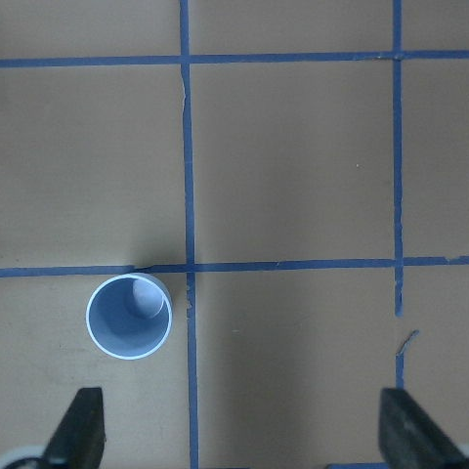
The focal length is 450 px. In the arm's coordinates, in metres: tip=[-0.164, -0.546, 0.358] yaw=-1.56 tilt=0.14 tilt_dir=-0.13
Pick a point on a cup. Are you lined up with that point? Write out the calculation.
Cup: at (129, 317)
Going straight down, the gripper lands at: (210, 294)
Gap right in the picture: about -0.094 m
Gap up in the picture: about -0.022 m
Picture right, in the arm's axes = (cos(yaw), sin(yaw)) = (cos(-1.56), sin(-1.56)) = (0.011, -1.000)
Picture up, in the arm's axes = (-sin(yaw), cos(yaw)) = (1.000, 0.011)
Move = gap right * picture right + gap up * picture up = -0.094 * (0.011, -1.000) + (-0.022) * (1.000, 0.011) = (-0.023, 0.094) m
New position = tip + move = (-0.164, -0.546) + (-0.023, 0.094) = (-0.187, -0.452) m
Length of the move = sqrt((-0.023)^2 + 0.094^2) = 0.097 m
Lined up (within 0.02 m)? 0.097 >= 0.02, so no
